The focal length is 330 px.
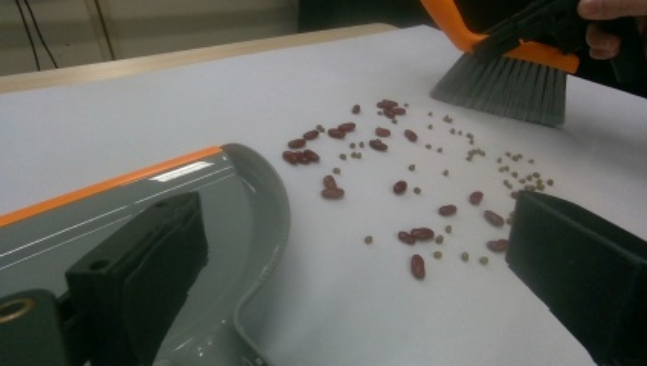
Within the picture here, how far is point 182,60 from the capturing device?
436mm

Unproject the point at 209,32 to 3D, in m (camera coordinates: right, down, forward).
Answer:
(-0.497, -0.656, 1.436)

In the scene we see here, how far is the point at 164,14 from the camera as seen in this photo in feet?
4.256

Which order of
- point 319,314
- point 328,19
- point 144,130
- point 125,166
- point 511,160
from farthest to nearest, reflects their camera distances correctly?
1. point 328,19
2. point 511,160
3. point 144,130
4. point 125,166
5. point 319,314

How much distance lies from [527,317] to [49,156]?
0.328 m

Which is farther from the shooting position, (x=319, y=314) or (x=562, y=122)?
(x=562, y=122)

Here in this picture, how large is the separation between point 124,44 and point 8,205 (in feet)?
4.373

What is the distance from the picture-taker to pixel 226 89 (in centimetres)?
34.8

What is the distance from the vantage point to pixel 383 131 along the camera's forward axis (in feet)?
1.015

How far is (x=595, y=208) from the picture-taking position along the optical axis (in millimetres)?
262

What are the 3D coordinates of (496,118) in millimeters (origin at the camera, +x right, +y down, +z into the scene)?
(192, -72, 367)

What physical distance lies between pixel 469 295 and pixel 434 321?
30 millimetres

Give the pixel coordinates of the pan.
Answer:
(151, 205)

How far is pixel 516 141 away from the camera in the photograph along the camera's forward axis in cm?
33.1

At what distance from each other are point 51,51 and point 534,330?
4.941 ft

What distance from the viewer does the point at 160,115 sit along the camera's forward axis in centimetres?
29.5

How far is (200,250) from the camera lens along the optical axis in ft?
0.275

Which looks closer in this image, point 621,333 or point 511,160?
point 621,333
